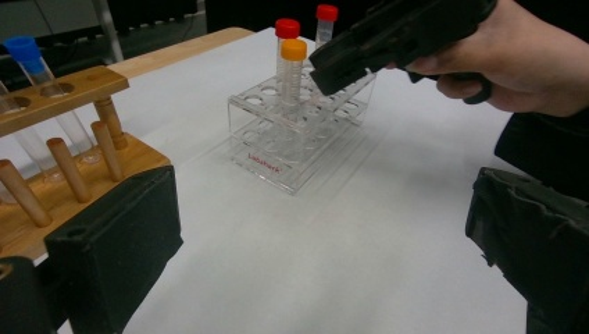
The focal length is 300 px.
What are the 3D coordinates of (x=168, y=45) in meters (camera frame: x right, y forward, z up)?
(-0.837, 1.996, 0.812)

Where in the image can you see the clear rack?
[292, 139]

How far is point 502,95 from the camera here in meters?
0.24

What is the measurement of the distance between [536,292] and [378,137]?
31.2 centimetres

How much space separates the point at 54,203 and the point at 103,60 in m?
1.87

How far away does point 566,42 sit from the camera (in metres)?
0.20

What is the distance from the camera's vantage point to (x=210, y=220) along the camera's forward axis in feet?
0.83

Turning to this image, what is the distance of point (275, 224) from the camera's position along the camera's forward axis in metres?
0.26

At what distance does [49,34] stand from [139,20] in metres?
0.83

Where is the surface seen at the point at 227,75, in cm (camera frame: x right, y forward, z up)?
(-10.1, 45.0, 13.7)

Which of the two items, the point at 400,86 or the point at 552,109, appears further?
the point at 400,86

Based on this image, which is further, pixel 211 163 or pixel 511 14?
pixel 211 163

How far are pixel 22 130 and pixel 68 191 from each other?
57 millimetres

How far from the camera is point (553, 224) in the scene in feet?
0.20

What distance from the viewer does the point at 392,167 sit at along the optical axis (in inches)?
12.88

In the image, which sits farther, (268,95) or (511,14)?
(268,95)

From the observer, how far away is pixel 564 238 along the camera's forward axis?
0.198ft

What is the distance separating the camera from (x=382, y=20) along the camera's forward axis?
0.24 metres
